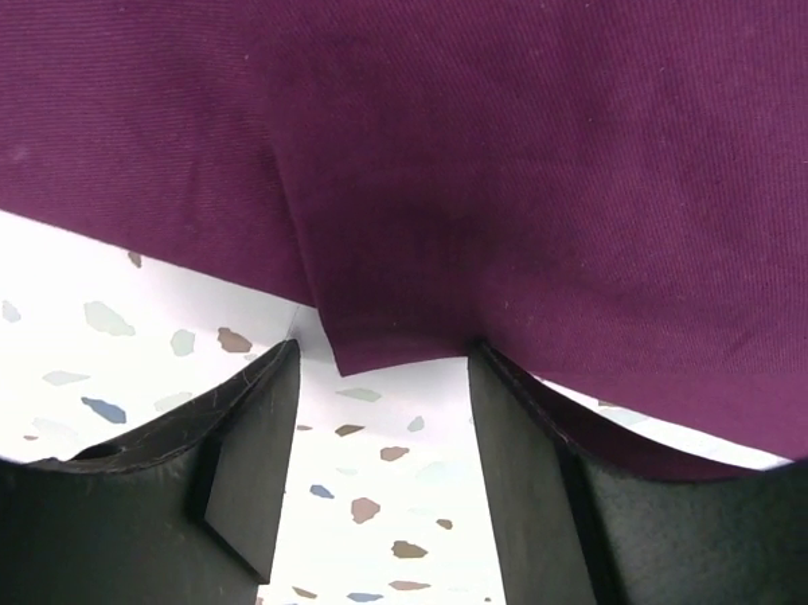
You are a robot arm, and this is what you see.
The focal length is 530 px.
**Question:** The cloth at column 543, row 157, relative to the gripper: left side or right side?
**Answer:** The answer is right.

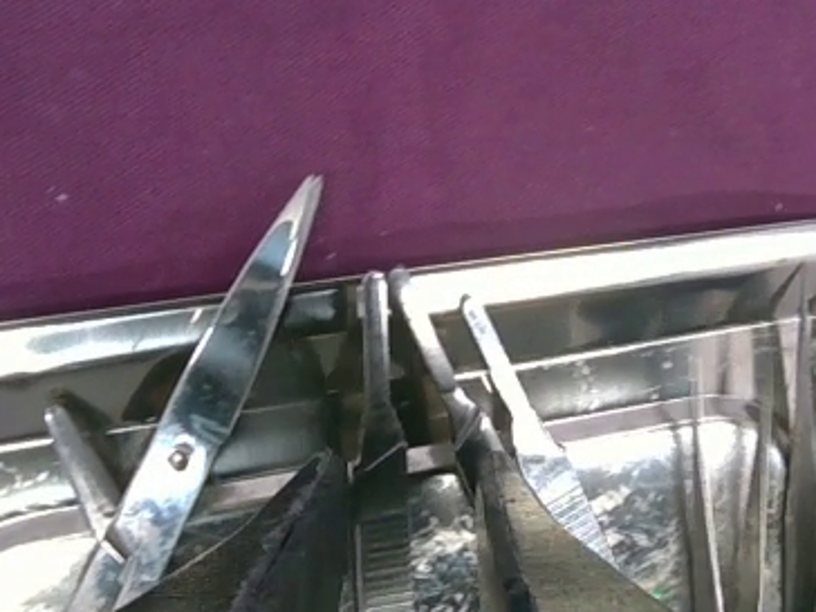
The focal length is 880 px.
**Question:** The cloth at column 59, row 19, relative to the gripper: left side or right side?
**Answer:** The answer is left.

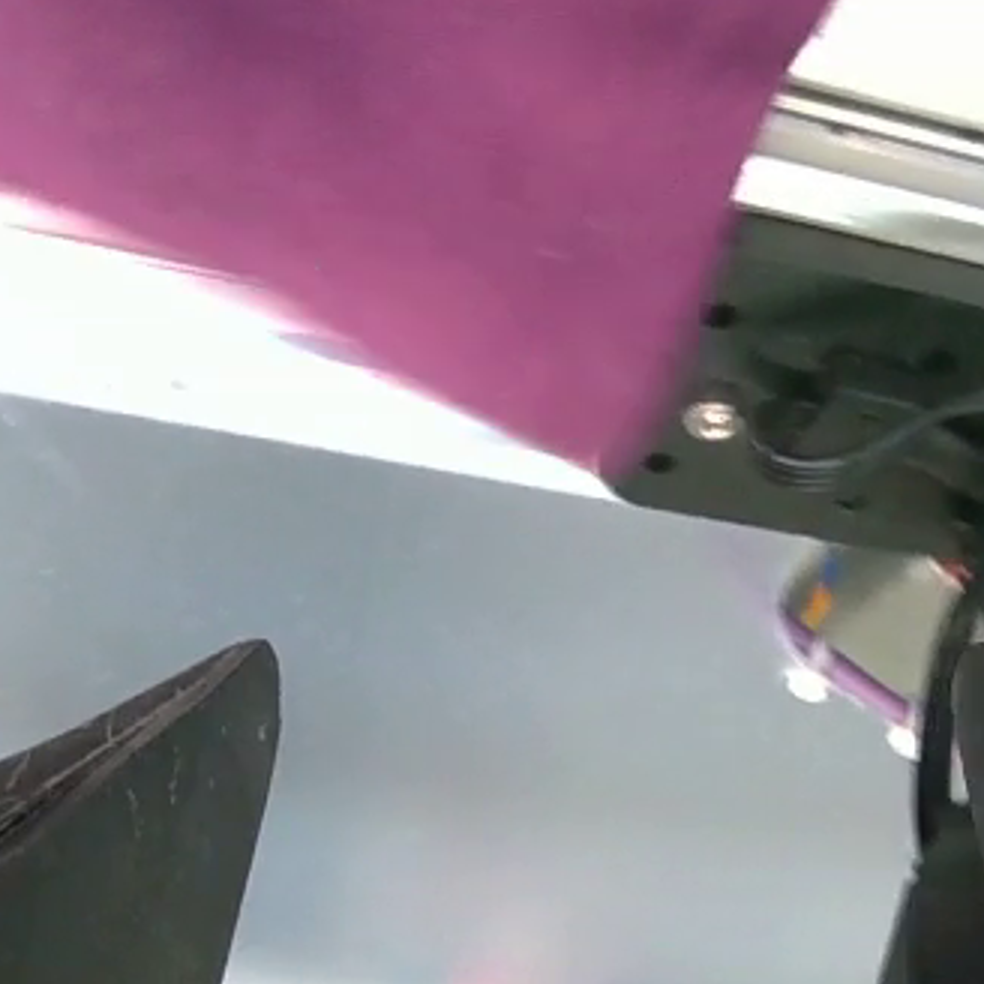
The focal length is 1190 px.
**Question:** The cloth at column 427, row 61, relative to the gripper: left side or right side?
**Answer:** The answer is left.

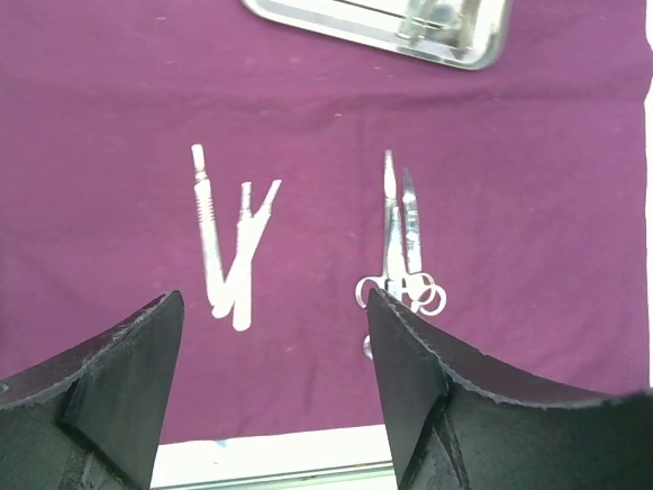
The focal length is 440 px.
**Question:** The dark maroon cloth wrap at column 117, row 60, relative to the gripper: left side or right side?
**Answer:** The answer is left.

